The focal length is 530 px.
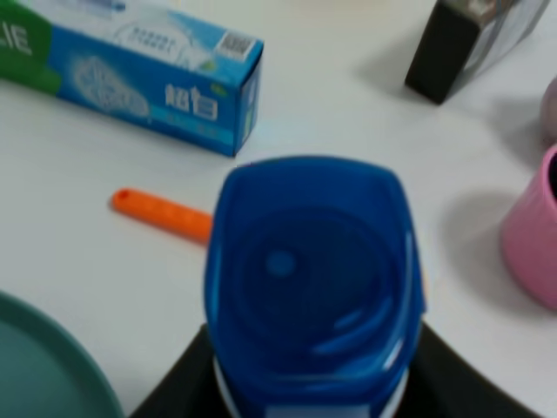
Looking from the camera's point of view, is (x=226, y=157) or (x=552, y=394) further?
(x=226, y=157)

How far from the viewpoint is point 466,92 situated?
0.414 m

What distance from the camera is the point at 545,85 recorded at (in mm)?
434

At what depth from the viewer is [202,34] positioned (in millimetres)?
305

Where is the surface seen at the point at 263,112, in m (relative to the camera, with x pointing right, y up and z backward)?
(-0.008, 0.064, -0.365)

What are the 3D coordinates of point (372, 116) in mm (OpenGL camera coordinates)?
(69, 64, -381)

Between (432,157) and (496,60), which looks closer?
(432,157)

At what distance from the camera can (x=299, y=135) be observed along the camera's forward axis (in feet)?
1.167

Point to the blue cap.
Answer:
(313,279)

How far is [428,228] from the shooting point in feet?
1.049

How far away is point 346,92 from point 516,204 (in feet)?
0.482

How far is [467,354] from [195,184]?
0.174 metres

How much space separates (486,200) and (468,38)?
0.108 metres

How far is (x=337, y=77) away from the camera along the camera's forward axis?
15.95 inches

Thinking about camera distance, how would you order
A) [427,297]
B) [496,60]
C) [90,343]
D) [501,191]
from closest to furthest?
1. [90,343]
2. [427,297]
3. [501,191]
4. [496,60]

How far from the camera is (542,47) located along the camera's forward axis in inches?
18.64

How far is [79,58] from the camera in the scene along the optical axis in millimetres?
305
